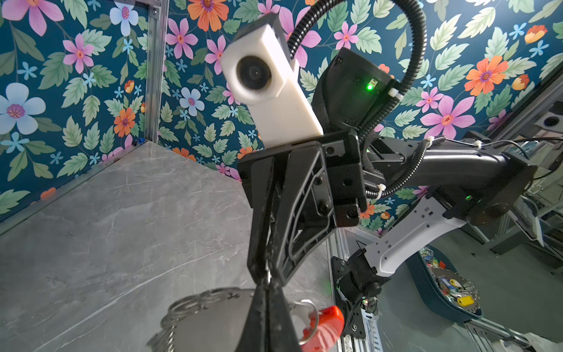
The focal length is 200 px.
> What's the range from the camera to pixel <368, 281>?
Pixel <368, 281> sits about 474 mm away.
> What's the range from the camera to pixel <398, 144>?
Pixel <398, 144> sits about 280 mm away.
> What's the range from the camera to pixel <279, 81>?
Pixel <279, 81> sits about 120 mm away.
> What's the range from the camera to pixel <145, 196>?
Pixel <145, 196> sits about 533 mm away.
